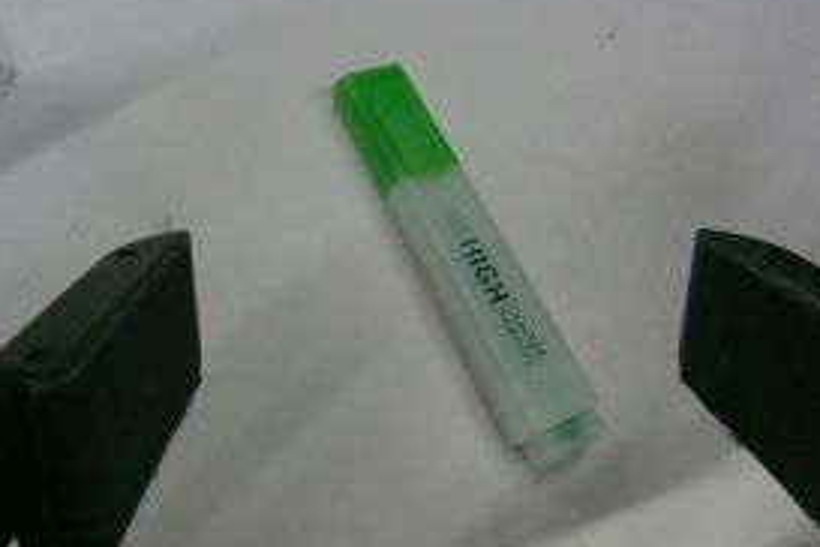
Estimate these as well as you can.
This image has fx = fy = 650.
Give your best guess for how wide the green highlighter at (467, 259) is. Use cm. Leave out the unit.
2.3

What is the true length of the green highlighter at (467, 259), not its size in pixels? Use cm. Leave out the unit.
11.9

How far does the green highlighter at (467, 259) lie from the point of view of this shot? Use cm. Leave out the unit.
17.2

